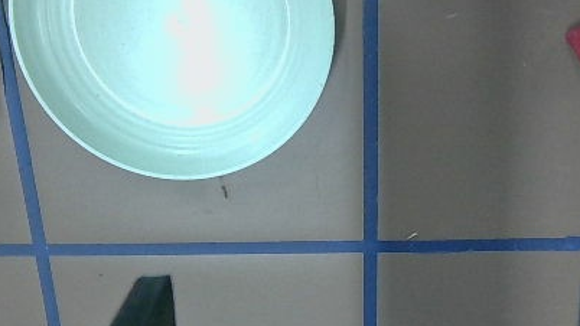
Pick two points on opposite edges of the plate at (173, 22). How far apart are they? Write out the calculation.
True size ≈ 19.4 cm
Edge pixels: (9, 15), (332, 15)
Size in the image = 332 - 9 = 323 px
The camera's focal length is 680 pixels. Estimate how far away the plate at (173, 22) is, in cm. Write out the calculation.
Depth = focal length × true size / size in the image = 680 × 19.4 / 323 = 40.8 cm
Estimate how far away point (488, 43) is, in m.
0.430
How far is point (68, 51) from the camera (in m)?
0.425
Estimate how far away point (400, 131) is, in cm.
45.1
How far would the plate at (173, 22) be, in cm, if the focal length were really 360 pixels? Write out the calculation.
Depth = focal length × true size / size in the image = 360 × 19.4 / 323 = 21.6 cm
